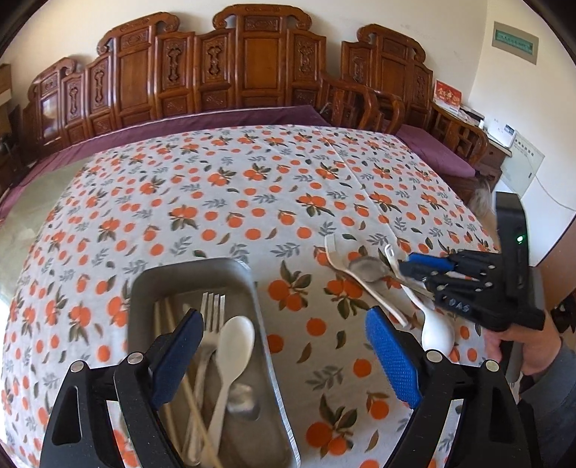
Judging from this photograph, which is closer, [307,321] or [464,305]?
[464,305]

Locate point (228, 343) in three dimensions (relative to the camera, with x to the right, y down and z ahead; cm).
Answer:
(-5.5, 10.0, 19.0)

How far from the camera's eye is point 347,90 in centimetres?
80.7

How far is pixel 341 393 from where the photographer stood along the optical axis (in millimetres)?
180

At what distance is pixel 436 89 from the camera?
1.151 m

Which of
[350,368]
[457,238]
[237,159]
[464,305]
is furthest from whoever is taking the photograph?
[237,159]

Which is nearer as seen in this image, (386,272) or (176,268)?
(176,268)

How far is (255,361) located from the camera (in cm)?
19.8

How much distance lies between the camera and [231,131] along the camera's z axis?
0.568 m

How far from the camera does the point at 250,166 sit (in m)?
0.437

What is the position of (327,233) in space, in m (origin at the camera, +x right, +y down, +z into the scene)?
(0.056, -0.001, 0.328)

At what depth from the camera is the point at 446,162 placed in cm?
86.8

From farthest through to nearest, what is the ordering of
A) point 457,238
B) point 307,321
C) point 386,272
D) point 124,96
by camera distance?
point 124,96
point 457,238
point 386,272
point 307,321

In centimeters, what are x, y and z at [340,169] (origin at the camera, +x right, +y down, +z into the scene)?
(11.0, -13.5, 46.2)

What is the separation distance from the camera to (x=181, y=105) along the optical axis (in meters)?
1.005

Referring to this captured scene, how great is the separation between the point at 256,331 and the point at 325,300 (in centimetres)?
8.5

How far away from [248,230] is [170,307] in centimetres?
14.9

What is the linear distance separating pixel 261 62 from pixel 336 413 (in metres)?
1.364

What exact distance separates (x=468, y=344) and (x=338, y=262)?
22.6 cm

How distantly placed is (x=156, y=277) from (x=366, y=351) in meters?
0.233

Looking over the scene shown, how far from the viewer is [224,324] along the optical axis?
0.703 ft

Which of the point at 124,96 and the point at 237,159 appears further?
the point at 124,96

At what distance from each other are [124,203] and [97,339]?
253 mm
